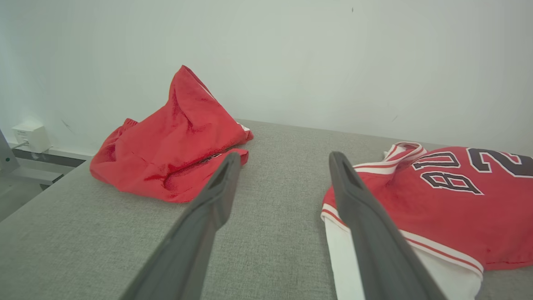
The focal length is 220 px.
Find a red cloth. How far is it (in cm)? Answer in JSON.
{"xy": [157, 159], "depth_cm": 26.0}
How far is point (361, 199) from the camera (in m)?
0.079
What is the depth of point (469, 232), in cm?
22.7
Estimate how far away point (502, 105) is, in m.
0.583
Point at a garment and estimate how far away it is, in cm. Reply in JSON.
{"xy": [478, 203], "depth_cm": 24.9}
